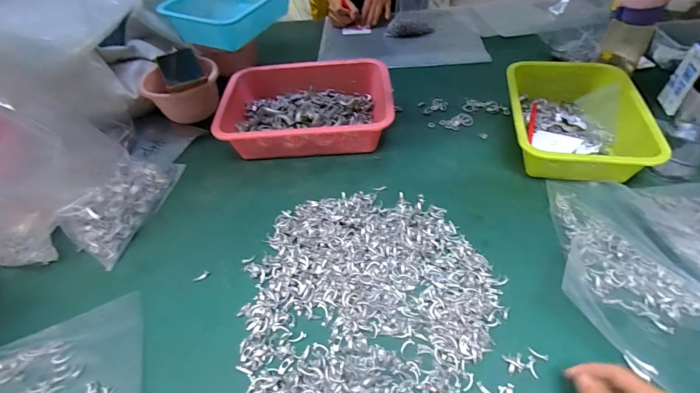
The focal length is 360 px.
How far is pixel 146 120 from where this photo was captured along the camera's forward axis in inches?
28.50

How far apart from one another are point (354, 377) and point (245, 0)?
29.22 inches

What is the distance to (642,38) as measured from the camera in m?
0.660

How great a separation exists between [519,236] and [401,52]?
58.1cm

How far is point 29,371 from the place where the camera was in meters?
0.430

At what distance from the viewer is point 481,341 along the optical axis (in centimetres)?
40.2

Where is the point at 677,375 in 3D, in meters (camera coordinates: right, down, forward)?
(0.330, 0.180, 0.363)

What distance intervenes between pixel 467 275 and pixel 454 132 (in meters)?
0.307

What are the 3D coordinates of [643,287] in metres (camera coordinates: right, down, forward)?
(0.351, 0.109, 0.432)

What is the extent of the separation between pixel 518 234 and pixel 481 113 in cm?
28.7

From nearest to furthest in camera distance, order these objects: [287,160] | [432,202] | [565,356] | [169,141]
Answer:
1. [565,356]
2. [432,202]
3. [287,160]
4. [169,141]

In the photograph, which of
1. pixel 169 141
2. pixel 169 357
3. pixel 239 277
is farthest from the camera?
pixel 169 141

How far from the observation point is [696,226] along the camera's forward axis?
463 mm

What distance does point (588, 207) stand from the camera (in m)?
0.519

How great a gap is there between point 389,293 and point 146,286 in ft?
1.106

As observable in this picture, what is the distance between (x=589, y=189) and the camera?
54.0 cm

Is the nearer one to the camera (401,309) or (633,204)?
(401,309)

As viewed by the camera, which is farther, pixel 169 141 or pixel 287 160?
pixel 169 141

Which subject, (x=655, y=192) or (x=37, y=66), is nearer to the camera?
(x=655, y=192)

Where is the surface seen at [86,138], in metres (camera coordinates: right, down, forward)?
(-0.403, -0.089, 0.553)

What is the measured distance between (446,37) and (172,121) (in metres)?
0.688

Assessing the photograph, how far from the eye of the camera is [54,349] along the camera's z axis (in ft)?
1.446

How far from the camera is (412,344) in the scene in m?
0.413
